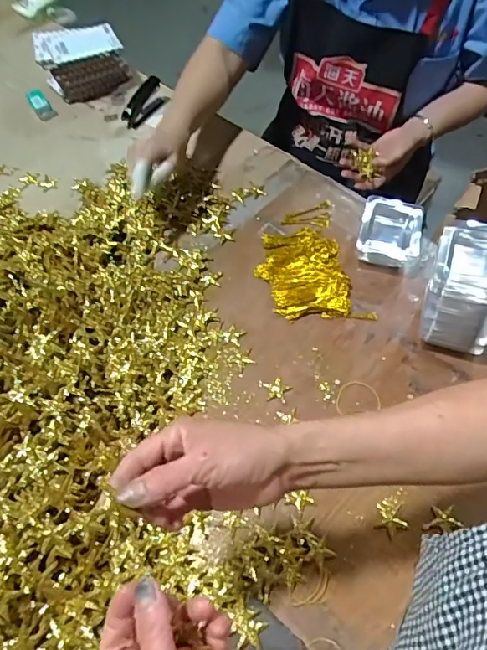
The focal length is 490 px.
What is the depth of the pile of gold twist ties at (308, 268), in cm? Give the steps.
Edges: (262, 235), (375, 318)
True size ≈ 19.8 cm
Size in pixels = sqrt((375 - 262)^2 + (318 - 235)^2) = 140 px
Depth = focal length * true size / size in pixels = 490 * 19.8 / 140 = 69.3 cm
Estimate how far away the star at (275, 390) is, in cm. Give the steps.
Edges: (259, 387), (291, 387)
True size ≈ 4.0 cm
Size in pixels = 291 - 259 = 32 px
Depth = focal length * true size / size in pixels = 490 * 4.0 / 32 = 61.2 cm
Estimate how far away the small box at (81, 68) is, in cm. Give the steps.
Edges: (35, 59), (123, 47)
True size ≈ 16.9 cm
Size in pixels = sqrt((123 - 35)^2 + (59 - 47)^2) = 89 px
Depth = focal length * true size / size in pixels = 490 * 16.9 / 89 = 93.0 cm
